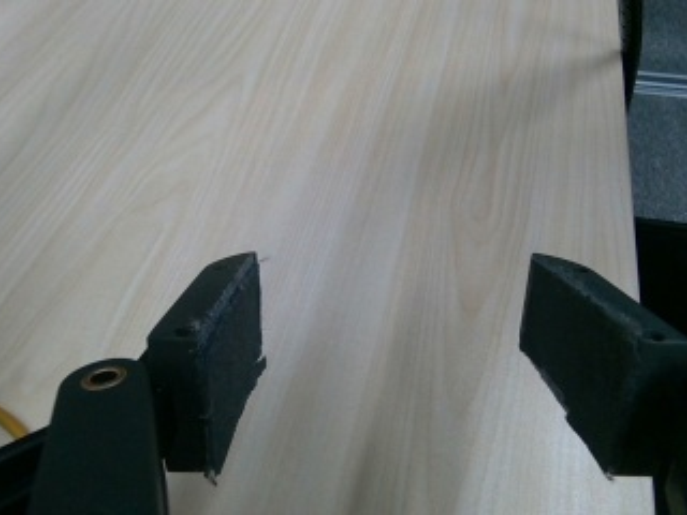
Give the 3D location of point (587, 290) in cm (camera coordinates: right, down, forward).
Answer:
(4.3, 0.6, 8.2)

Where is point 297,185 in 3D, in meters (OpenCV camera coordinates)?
(-0.025, -0.039, 0.254)

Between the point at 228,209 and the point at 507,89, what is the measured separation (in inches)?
7.11

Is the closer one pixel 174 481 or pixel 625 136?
pixel 174 481

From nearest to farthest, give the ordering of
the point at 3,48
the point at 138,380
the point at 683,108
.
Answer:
the point at 138,380 < the point at 3,48 < the point at 683,108

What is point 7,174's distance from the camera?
0.282 m

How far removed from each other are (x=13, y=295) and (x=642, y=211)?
1.116 m

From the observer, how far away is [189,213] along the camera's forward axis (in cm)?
25.1

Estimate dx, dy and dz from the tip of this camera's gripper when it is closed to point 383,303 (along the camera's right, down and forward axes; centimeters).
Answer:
(0.6, 1.3, 9.7)

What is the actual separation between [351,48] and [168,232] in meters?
0.178

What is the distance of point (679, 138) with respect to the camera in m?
1.086

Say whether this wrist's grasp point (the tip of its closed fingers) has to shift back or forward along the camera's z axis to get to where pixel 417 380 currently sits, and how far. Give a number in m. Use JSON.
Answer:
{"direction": "forward", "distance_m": 0.076}

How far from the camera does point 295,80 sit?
0.304m

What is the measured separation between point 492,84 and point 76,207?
0.834 ft

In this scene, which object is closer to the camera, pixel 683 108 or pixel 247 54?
pixel 247 54

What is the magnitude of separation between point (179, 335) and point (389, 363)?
0.442ft

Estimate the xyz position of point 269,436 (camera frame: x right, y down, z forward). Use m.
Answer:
(-0.029, 0.071, 0.184)

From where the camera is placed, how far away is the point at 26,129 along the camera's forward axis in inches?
12.00

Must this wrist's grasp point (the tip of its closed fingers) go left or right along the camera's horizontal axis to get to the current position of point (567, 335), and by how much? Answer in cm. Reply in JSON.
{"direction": "right", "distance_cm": 3.0}

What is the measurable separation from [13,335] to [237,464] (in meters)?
0.129

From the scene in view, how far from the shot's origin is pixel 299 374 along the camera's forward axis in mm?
196

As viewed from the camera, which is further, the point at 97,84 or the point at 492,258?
the point at 97,84

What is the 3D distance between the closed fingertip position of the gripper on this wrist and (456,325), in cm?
9.8

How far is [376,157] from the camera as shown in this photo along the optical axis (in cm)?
26.0

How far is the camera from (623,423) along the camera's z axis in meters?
0.071

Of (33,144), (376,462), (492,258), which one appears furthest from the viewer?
(33,144)

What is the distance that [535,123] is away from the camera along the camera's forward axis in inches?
10.32
